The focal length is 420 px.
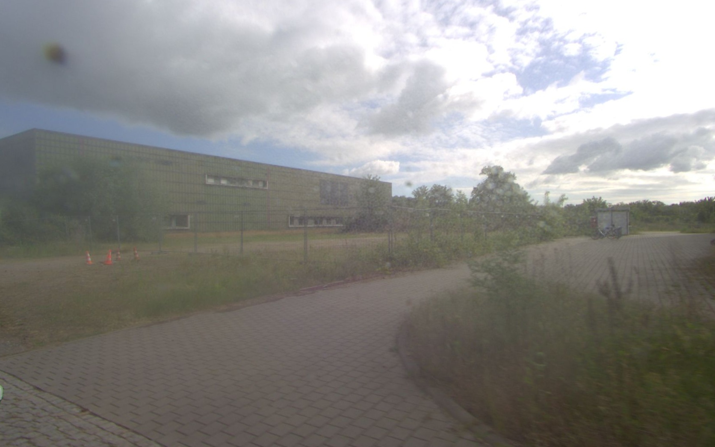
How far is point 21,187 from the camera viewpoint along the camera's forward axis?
42.9 meters

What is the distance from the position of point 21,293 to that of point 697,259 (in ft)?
61.4

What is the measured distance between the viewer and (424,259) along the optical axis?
14706 mm

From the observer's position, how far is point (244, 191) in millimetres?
60704

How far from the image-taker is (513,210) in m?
66.3

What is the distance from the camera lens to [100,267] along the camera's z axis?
15.0 meters

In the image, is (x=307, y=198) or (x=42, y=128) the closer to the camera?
(x=42, y=128)

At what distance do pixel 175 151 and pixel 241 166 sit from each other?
1006 cm

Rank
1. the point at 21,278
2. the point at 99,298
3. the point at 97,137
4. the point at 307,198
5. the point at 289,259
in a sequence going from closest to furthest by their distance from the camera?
1. the point at 99,298
2. the point at 21,278
3. the point at 289,259
4. the point at 97,137
5. the point at 307,198

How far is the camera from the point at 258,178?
206ft

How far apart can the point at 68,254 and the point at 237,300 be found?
63.6ft

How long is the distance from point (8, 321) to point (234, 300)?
11.5 feet

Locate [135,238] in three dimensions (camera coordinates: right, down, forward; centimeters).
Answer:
(-1653, 103, 3207)

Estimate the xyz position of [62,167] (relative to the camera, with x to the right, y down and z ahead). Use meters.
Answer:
(-22.30, -4.05, 32.76)

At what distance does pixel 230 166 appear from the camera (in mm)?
58635

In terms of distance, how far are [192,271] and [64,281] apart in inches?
127

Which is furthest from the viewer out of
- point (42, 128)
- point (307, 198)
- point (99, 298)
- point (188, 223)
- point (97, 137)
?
point (307, 198)

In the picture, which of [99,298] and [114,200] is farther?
[114,200]

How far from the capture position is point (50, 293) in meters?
9.79

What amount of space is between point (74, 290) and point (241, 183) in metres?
55.9

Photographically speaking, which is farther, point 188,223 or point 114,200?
point 188,223

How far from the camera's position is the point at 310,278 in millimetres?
10166

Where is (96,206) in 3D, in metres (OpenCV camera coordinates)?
(-18.15, -1.15, 30.03)
